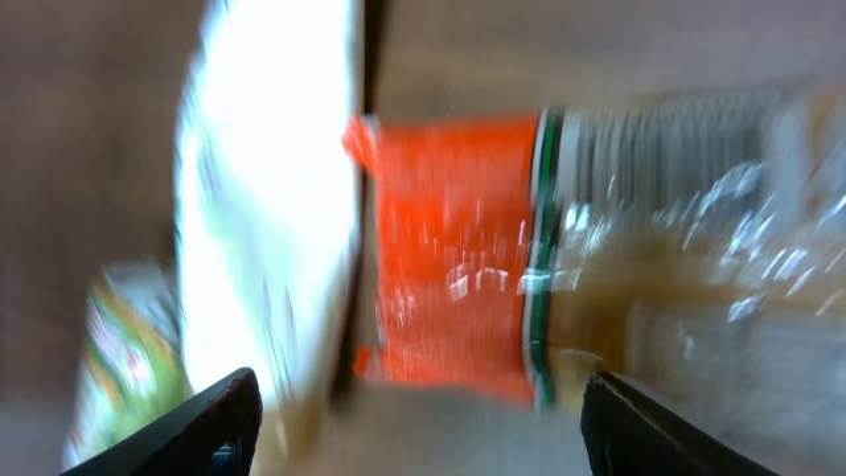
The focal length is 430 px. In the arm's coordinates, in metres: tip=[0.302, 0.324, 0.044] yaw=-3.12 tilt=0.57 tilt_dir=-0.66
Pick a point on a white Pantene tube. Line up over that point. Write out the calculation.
White Pantene tube: pixel (266, 171)
Going straight down, the gripper lands at: (475, 343)
Gap right in the image ≈ -0.067 m
Gap up in the image ≈ 0.051 m
Image right, in the arm's axes = (cos(yaw), sin(yaw)) = (cos(-3.12), sin(-3.12)) = (-1.000, -0.022)
Image up, in the arm's axes = (-sin(yaw), cos(yaw)) = (0.022, -1.000)
Move = gap right * image right + gap up * image up = -0.067 * (-1.000, -0.022) + 0.051 * (0.022, -1.000) = (0.068, -0.050) m
New position = tip + move = (0.302, 0.324) + (0.068, -0.050) = (0.370, 0.274) m
Length of the move = sqrt(0.068^2 + (-0.050)^2) = 0.084 m
Already lined up (within 0.02 m)? 0.084 >= 0.02, so no
